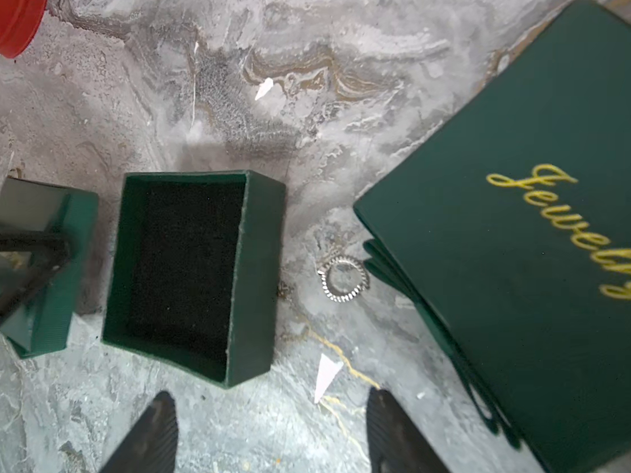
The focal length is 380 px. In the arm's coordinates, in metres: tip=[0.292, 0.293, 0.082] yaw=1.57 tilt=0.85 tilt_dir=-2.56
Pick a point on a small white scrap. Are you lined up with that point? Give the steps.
Small white scrap: at (329, 367)
Where the gripper would land if lowered vertically: (369, 366)
Gap right in the image ~ -0.017 m
Gap up in the image ~ -0.002 m
Image right, in the arm's axes = (cos(yaw), sin(yaw)) = (cos(1.57), sin(1.57)) = (0.001, 1.000)
Image up, in the arm's axes = (-sin(yaw), cos(yaw)) = (-1.000, 0.001)
Move = gap right * image right + gap up * image up = -0.017 * (0.001, 1.000) + (-0.002) * (-1.000, 0.001) = (0.002, -0.017) m
Goal = tip + move = (0.292, 0.293) + (0.002, -0.017) = (0.294, 0.276) m
Length of the move = sqrt(0.002**2 + (-0.017)**2) = 0.017 m
Lined up (within 0.02 m)? 0.017 < 0.02, so yes
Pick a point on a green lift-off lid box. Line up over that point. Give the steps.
Green lift-off lid box: at (193, 289)
Where the gripper would land if lowered vertically: (369, 366)
Gap right in the image ~ -0.083 m
Gap up in the image ~ 0.027 m
Image right, in the arm's axes = (cos(yaw), sin(yaw)) = (cos(1.57), sin(1.57)) = (0.001, 1.000)
Image up, in the arm's axes = (-sin(yaw), cos(yaw)) = (-1.000, 0.001)
Move = gap right * image right + gap up * image up = -0.083 * (0.001, 1.000) + 0.027 * (-1.000, 0.001) = (-0.027, -0.083) m
Goal = tip + move = (0.292, 0.293) + (-0.027, -0.083) = (0.265, 0.210) m
Length of the move = sqrt((-0.027)**2 + (-0.083)**2) = 0.087 m
Lined up to begin with (within 0.02 m)? 0.087 >= 0.02, so no
